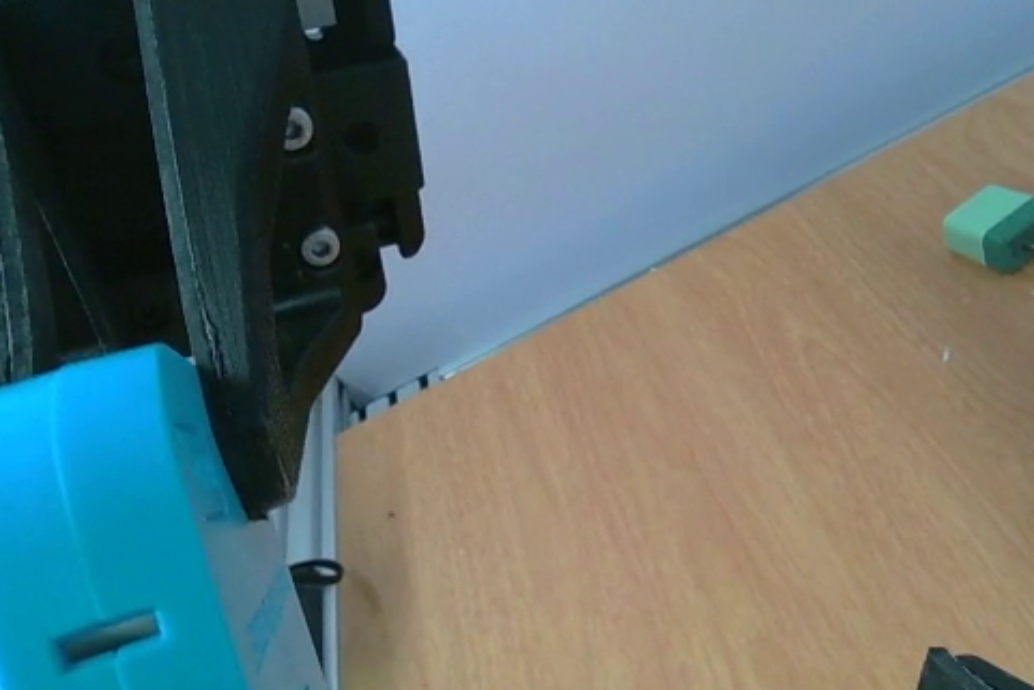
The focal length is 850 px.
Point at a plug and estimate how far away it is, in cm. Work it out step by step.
Location: (998, 226)
Endpoints: (987, 264), (1019, 191)
Apparent span = sqrt((1019 - 987)^2 + (264 - 191)^2) = 80 px
Actual span: about 4.6 cm
Distance from the camera = focal length * actual span / apparent span = 850 * 4.6 / 80 = 48.9 cm
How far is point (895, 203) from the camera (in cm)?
56.1
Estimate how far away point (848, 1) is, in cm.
60.7
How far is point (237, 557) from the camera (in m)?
0.079
